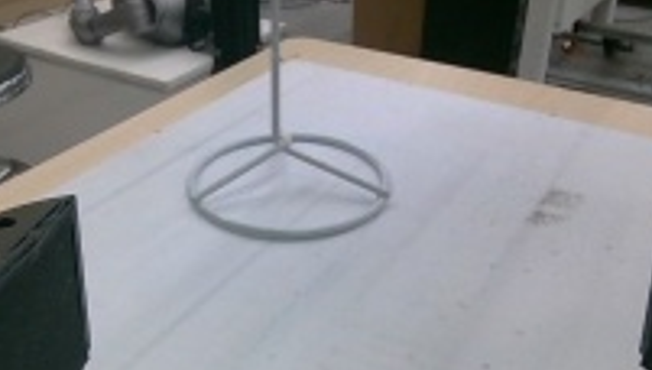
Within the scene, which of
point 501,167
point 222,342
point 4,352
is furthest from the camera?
point 501,167

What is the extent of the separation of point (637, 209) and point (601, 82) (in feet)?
6.923

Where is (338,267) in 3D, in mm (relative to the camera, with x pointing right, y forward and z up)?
(7, 402, -47)

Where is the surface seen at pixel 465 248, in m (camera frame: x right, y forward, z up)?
(0.082, 0.421, -0.038)

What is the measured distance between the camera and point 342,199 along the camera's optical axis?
467 mm

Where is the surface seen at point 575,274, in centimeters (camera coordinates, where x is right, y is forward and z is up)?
(14.1, 40.3, -5.1)

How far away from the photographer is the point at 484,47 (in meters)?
2.203

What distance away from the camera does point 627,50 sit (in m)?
2.695

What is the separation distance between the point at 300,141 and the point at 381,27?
1.903 meters

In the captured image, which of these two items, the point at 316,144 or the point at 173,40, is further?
the point at 173,40

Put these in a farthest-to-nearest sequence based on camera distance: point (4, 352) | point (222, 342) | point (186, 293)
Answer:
point (186, 293) > point (222, 342) > point (4, 352)

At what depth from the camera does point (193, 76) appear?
2284 millimetres

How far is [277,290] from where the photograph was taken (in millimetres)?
383

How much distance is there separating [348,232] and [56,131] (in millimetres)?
1761

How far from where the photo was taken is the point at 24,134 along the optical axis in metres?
1.968

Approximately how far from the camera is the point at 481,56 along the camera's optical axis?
7.287 feet

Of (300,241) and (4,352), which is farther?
(300,241)

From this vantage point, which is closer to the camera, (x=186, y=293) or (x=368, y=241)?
(x=186, y=293)

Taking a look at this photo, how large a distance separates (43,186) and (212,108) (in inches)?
6.32

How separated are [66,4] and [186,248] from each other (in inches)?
113.76

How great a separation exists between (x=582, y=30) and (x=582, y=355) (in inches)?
98.34

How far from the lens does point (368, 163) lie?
50.9cm

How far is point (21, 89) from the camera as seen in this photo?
4.170 ft
